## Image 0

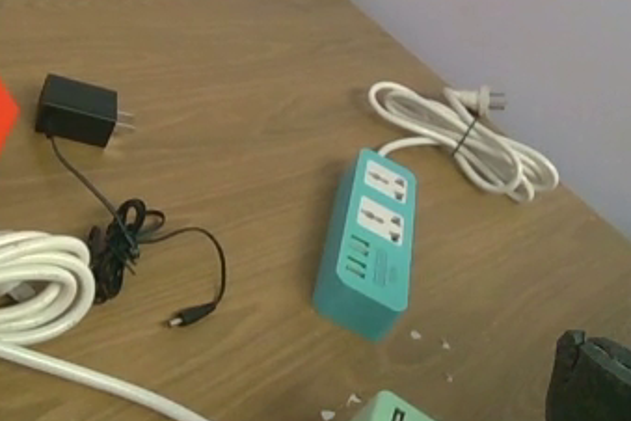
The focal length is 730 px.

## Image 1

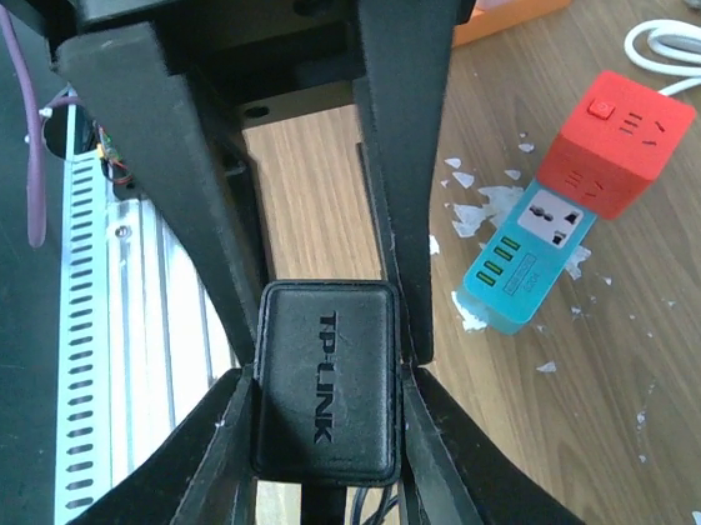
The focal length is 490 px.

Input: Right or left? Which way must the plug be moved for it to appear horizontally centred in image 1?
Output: left
